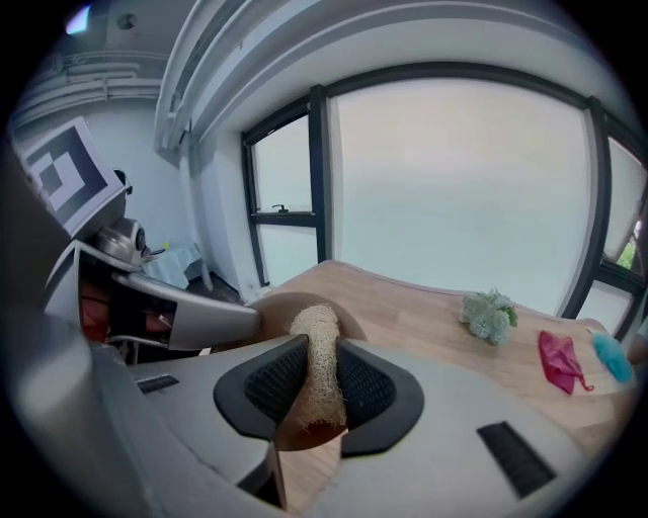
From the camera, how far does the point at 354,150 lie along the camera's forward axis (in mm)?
759

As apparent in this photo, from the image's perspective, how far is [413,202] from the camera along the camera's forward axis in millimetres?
684

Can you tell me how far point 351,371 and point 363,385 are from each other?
0.013 meters

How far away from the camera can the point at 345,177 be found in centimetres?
85.1

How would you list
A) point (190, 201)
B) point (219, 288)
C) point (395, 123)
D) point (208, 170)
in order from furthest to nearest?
point (219, 288) > point (190, 201) > point (208, 170) > point (395, 123)

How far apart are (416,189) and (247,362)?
2.853 feet

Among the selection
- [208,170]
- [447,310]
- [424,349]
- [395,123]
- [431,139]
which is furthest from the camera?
[208,170]

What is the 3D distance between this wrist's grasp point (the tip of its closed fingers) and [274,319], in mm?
43

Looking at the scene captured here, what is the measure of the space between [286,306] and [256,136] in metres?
1.527

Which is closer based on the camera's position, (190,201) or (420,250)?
(420,250)

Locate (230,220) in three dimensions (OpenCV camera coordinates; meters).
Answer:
(-0.868, -0.355, 1.258)

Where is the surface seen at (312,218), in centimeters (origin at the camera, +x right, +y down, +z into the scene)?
(-8.0, -27.0, 99.8)

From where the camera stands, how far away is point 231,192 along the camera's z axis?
1.208 meters

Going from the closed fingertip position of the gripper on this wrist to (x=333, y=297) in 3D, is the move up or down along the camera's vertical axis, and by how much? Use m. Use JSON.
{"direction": "down", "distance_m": 0.061}

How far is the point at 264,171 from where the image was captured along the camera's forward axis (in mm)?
1194

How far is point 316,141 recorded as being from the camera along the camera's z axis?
30.06 inches

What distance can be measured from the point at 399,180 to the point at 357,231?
37.4 cm

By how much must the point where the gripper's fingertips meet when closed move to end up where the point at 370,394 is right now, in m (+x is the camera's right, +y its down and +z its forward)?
(0.031, 0.017, -0.045)

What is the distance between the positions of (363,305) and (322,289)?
0.458 ft

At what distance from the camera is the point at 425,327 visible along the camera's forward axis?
29.8 cm

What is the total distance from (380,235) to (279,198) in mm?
861

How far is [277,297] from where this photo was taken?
0.419ft

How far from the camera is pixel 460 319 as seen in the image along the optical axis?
0.293m

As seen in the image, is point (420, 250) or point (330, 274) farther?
point (420, 250)

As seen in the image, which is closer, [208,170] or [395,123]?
[395,123]

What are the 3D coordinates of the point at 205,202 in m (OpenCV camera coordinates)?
(-1.384, -0.645, 1.447)

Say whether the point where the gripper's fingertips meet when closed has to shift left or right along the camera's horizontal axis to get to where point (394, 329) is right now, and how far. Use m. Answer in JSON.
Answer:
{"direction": "right", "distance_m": 0.163}
